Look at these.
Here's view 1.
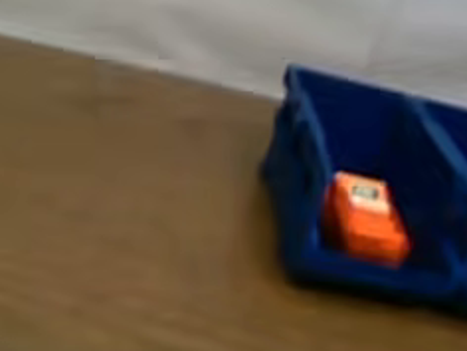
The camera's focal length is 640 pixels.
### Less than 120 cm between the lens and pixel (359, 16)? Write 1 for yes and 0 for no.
1

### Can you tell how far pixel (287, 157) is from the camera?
It's about 44.2 cm away.

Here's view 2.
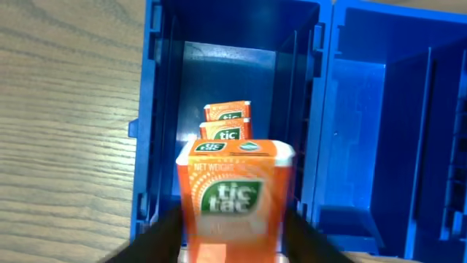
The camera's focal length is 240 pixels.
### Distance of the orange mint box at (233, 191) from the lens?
The depth is 8.4 cm.

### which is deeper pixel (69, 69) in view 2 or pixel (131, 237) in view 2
Pixel (69, 69) in view 2 is farther.

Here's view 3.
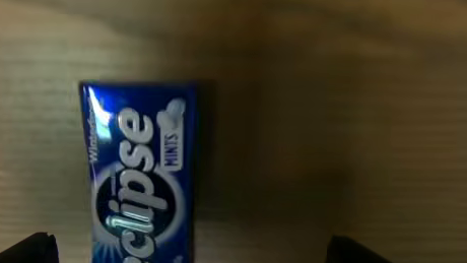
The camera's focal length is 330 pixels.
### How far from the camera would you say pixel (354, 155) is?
14.7 cm.

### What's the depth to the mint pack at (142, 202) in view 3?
Looks like 11.1 cm.

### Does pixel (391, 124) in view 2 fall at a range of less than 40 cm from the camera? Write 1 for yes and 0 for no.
1

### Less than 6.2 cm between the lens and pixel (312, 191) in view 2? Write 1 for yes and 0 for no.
0

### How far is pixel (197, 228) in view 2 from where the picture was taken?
8.8 cm or so.

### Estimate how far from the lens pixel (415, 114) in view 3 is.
It's about 14.8 cm away.

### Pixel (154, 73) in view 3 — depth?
Somewhere near 12.8 cm.

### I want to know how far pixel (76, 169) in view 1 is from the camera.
Roughly 45.6 cm.

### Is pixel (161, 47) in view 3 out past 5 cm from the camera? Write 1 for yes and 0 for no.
1

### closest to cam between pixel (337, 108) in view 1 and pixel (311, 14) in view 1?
Pixel (337, 108) in view 1, it seems.

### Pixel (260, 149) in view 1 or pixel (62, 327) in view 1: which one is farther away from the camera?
The farther one is pixel (260, 149) in view 1.

